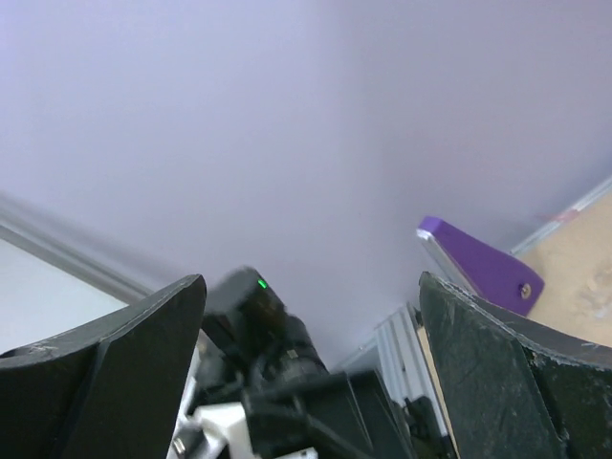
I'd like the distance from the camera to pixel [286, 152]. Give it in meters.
About 0.578 m.
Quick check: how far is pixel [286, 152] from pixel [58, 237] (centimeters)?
About 43.3 cm.
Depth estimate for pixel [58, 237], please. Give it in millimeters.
About 654 mm.
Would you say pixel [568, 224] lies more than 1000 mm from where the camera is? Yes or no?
No.
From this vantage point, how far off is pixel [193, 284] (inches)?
About 5.3 in.
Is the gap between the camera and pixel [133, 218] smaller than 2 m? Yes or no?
Yes.
